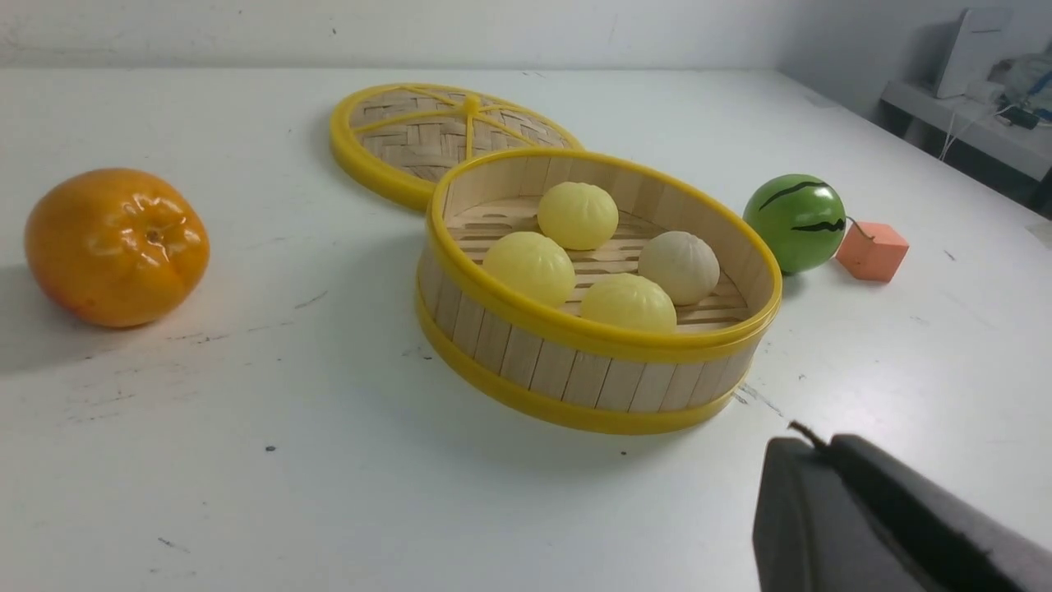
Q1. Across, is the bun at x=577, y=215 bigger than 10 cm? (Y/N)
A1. N

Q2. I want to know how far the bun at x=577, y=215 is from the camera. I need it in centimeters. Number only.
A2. 48.3

